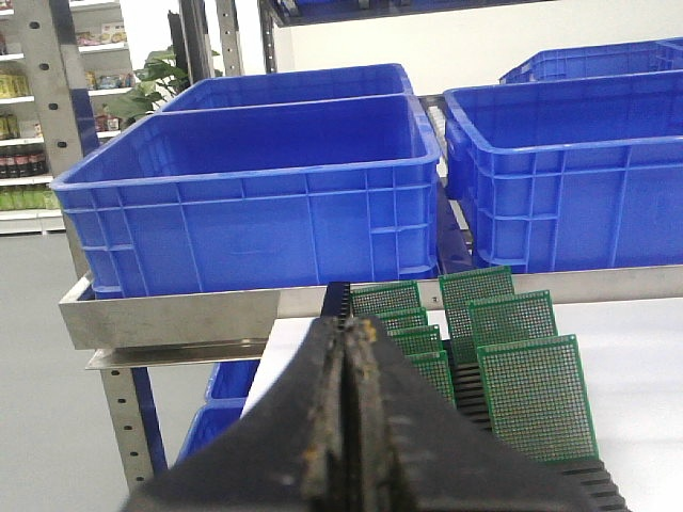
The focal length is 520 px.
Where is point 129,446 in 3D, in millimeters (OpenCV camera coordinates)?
(-337, 339, 836)

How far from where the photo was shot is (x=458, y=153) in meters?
0.691

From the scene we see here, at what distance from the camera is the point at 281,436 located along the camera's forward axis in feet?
0.231

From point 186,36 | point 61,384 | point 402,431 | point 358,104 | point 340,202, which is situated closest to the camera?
point 402,431

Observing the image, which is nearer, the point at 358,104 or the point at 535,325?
the point at 535,325

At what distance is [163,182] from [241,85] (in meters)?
0.611

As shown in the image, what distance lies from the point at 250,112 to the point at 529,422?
2.105ft

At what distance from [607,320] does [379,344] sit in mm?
512

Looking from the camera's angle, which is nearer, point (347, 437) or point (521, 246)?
point (347, 437)

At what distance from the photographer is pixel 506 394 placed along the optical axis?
32.8cm

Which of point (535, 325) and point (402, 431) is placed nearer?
point (402, 431)

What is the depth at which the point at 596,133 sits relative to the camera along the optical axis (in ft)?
2.676

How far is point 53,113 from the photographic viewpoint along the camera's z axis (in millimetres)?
687

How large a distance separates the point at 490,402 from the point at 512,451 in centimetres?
28.4

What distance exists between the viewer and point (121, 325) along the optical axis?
0.630 metres

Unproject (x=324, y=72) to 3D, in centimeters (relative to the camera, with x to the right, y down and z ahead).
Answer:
(-3.6, -33.3, 109.0)

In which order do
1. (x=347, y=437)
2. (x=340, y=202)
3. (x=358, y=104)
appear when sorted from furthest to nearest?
1. (x=358, y=104)
2. (x=340, y=202)
3. (x=347, y=437)

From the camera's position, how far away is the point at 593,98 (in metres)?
0.795

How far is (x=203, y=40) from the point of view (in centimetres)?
128.6

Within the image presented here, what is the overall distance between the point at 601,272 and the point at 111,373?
26.83 inches

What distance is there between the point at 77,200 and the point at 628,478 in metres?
0.553

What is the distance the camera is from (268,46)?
6.948ft

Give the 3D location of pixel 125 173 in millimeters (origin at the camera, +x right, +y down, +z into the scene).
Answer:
(-295, -80, 716)
